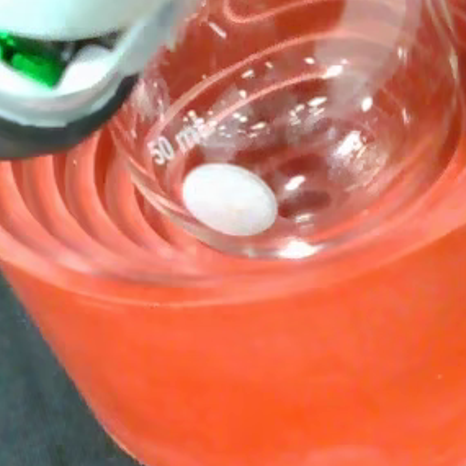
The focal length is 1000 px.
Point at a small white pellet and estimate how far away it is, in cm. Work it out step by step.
Location: (229, 198)
Opposite edges: (185, 177), (273, 221)
Apparent span = √((273 - 185)² + (221 - 177)²) = 98 px
Physical span ≈ 1.4 cm
Depth = focal length × physical span / apparent span = 1000 × 1.4 / 98 = 14.3 cm
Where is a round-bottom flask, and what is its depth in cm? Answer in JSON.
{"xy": [298, 123], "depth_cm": 14.0}
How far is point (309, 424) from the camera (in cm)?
13.2
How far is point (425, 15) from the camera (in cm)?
13.8
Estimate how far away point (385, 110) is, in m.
0.138
